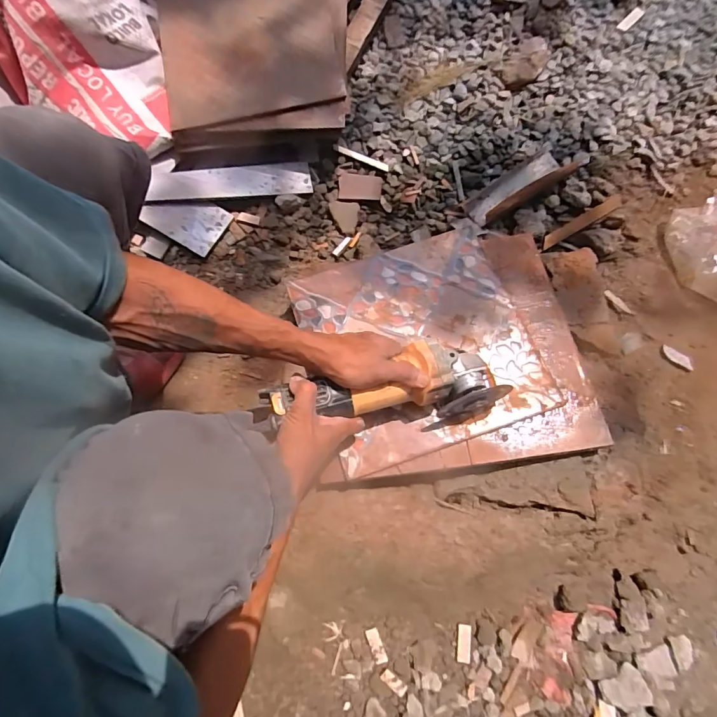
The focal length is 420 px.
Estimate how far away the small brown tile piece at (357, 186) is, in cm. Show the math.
Edge pixels: (338, 186), (382, 188)
Real size ≈ 8.3 cm
Size in pixels = √((382 − 338)² + (188 − 186)²) = 44 px
Distance = focal length × real size ÷ size in pixels = 420 × 8.3 ÷ 44 = 79.2 cm
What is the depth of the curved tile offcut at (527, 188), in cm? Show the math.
Edge pixels: (476, 224), (585, 160)
Real size ≈ 22.8 cm
Size in pixels = √((585 − 476)² + (224 − 160)²) = 126 px
Distance = focal length × real size ÷ size in pixels = 420 × 22.8 ÷ 126 = 76.0 cm
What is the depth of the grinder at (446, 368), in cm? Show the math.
Edge pixels: (264, 390), (508, 394)
Real size ≈ 29.4 cm
Size in pixels = √((508 − 264)² + (394 − 390)²) = 244 px
Distance = focal length × real size ÷ size in pixels = 420 × 29.4 ÷ 244 = 50.6 cm
